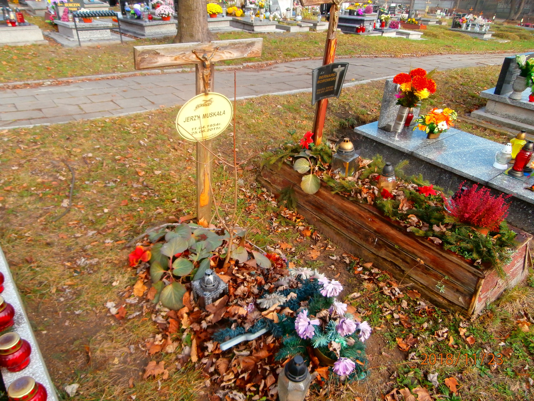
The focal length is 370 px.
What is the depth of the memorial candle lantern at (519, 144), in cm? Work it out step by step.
Opposite edges: (524, 130), (512, 158)
True span: about 24.4 cm
Span in pixels = sqrt((524 - 512)^2 + (158 - 130)^2) = 30 px
Distance = focal length * true span / span in pixels = 370 * 24.4 / 30 = 300.9 cm
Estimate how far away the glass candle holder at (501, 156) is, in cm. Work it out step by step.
Opposite edges: (508, 142), (501, 169)
True span: about 21.3 cm
Span in pixels = sqrt((508 - 501)^2 + (169 - 142)^2) = 28 px
Distance = focal length * true span / span in pixels = 370 * 21.3 / 28 = 281.5 cm
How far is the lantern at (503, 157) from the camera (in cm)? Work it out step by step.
Opposite edges: (508, 142), (501, 169)
True span: about 21.4 cm
Span in pixels = sqrt((508 - 501)^2 + (169 - 142)^2) = 28 px
Distance = focal length * true span / span in pixels = 370 * 21.4 / 28 = 282.8 cm
